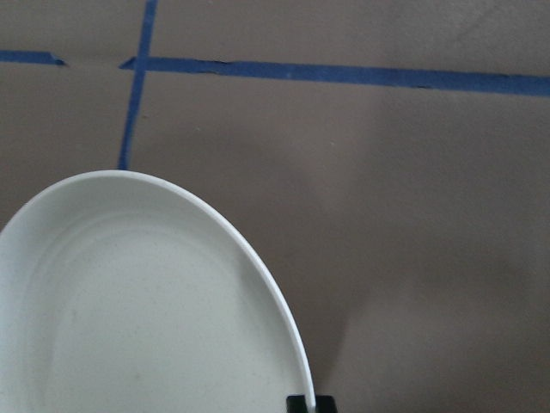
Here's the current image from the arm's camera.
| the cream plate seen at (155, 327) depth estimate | 207mm |
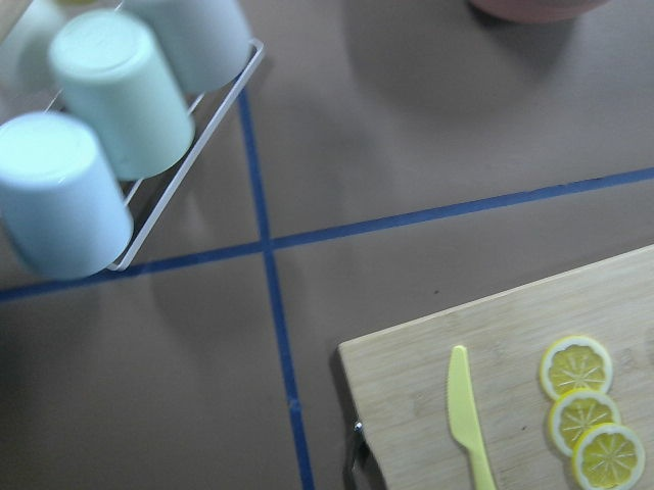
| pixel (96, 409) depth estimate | 389mm |
